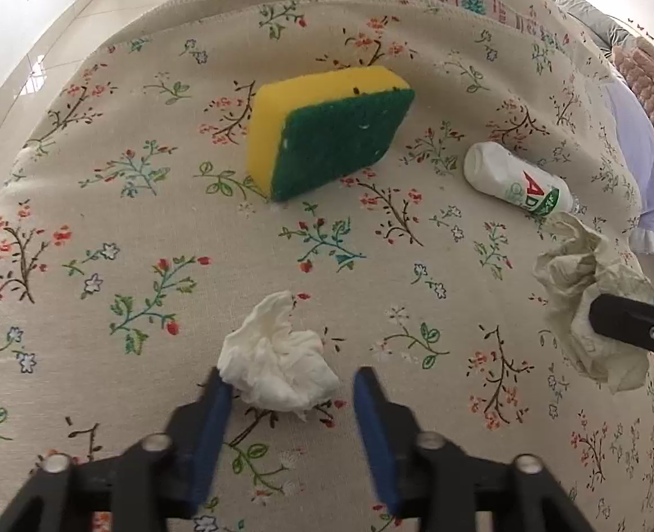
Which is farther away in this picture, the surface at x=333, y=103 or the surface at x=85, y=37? The more distant is the surface at x=85, y=37.
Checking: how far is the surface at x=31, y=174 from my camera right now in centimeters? I'd estimate 14.0 cm.
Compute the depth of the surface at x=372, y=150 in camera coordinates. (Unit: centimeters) 19.1 cm from the camera.
